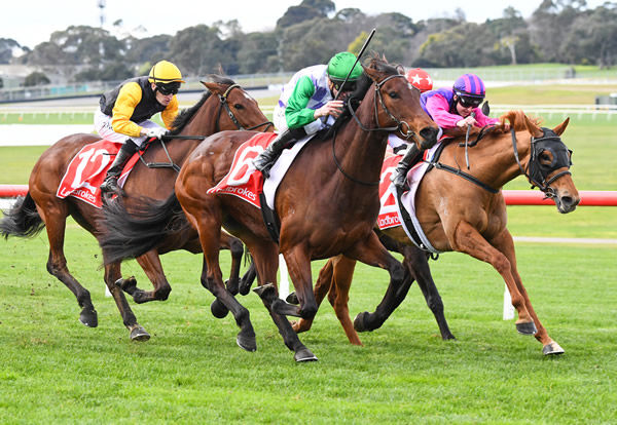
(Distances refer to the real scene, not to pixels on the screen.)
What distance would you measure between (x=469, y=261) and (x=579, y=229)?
28.9 ft

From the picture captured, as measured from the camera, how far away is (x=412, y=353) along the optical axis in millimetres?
11367

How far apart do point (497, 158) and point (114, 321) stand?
3.67 meters

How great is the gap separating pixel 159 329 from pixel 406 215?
212 centimetres

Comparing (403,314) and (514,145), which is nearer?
(514,145)

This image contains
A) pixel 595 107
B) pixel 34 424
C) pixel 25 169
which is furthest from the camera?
pixel 595 107

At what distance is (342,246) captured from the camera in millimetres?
10328

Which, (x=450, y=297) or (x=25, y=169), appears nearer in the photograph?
(x=450, y=297)

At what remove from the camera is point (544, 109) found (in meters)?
70.4

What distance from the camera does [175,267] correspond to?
69.5 feet

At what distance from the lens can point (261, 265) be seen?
38.5 feet

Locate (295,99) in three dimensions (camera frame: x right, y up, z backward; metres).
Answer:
(-0.07, 0.66, -10.38)

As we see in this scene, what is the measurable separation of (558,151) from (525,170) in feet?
1.25

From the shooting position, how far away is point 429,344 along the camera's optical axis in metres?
12.2

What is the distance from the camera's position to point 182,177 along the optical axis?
11961 millimetres

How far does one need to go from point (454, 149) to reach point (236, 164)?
5.55 ft

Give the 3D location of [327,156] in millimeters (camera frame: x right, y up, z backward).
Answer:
(111, 326, -10391)

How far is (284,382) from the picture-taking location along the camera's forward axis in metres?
9.34

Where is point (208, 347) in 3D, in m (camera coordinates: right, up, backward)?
(-0.65, -0.88, -11.62)

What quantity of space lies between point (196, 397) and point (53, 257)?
550 centimetres

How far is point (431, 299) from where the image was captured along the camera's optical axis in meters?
12.5

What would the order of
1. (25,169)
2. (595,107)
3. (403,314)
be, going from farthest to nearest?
(595,107), (25,169), (403,314)

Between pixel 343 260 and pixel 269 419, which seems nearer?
pixel 269 419
